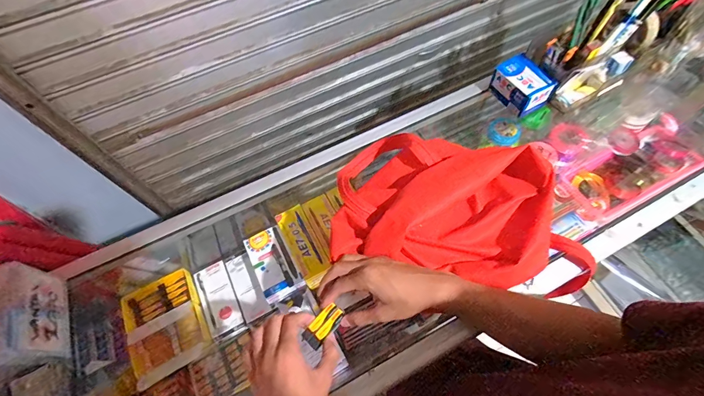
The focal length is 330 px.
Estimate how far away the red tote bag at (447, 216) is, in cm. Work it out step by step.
Opposite edges: (331, 219), (595, 263)
Actual size ≈ 37.8 cm
Size in the image = √((595 - 331)² + (263 - 219)²) = 268 px
Depth = focal length · actual size / size in the image = 330 · 37.8 / 268 = 46.5 cm
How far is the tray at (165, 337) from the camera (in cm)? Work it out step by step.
Opposite edges: (148, 283), (176, 370)
Actual size ≈ 17.6 cm
Size in the image = √((176 - 148)² + (370 - 283)²) = 91 px
Depth = focal length · actual size / size in the image = 330 · 17.6 / 91 = 63.8 cm
